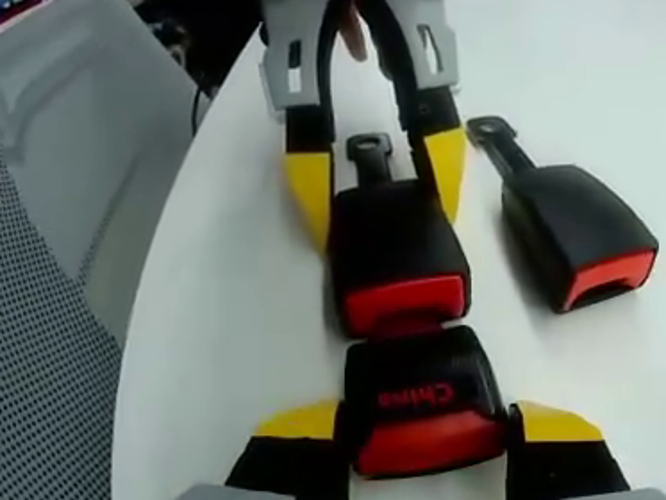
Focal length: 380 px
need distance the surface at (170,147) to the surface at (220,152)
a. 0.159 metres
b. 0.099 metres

b. 0.099 metres

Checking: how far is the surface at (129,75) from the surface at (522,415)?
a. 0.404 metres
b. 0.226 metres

a. 0.404 metres

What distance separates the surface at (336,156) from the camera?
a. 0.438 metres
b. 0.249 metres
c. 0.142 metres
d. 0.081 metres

b. 0.249 metres

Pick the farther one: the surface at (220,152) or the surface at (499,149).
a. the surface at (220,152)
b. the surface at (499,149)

a. the surface at (220,152)

